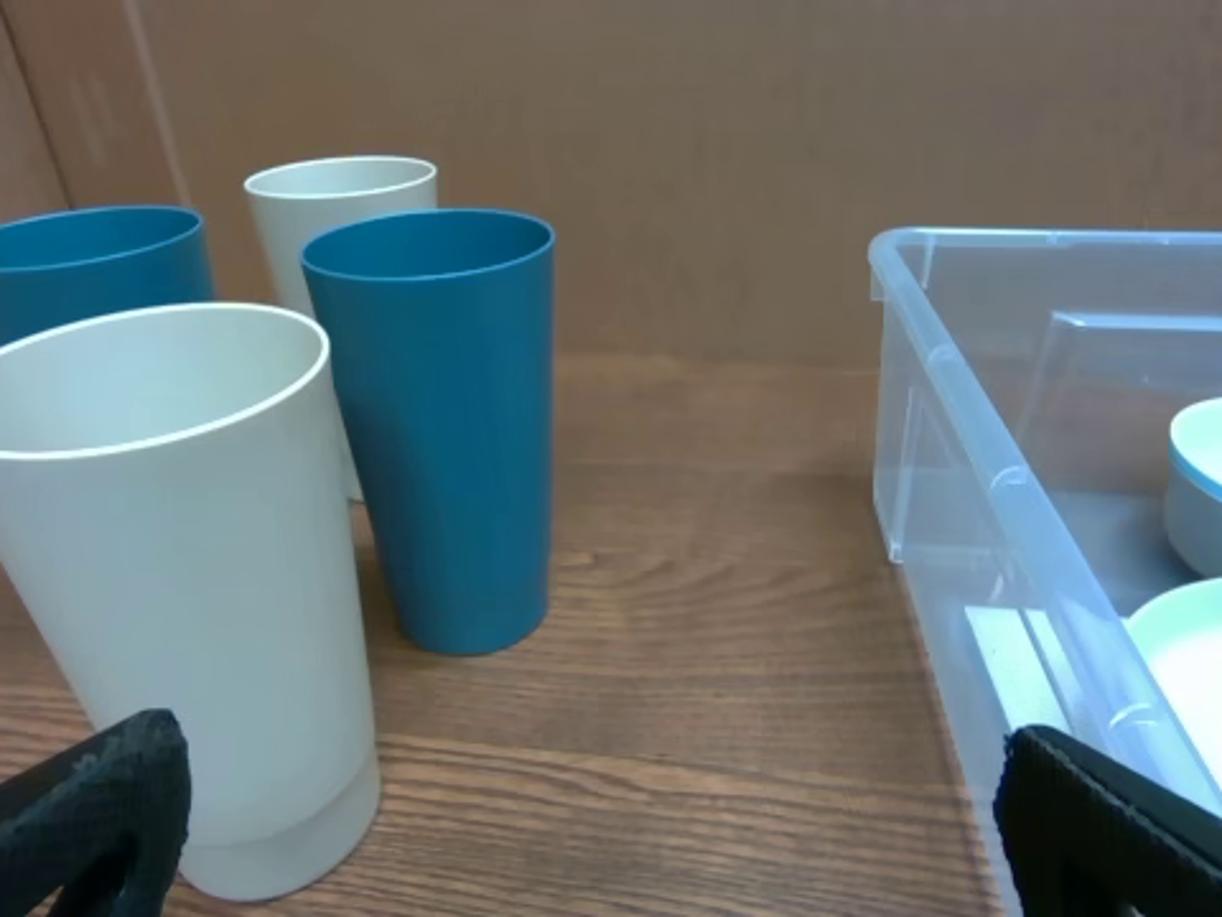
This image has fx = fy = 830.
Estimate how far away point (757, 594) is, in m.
0.377
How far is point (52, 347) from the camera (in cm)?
22.3
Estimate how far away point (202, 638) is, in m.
0.197
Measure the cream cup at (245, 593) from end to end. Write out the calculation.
Actual size ≈ 17.7 cm
Opposite edges: (89, 320), (373, 817)
Apparent size = √((373 − 89)² + (817 − 320)²) = 572 px
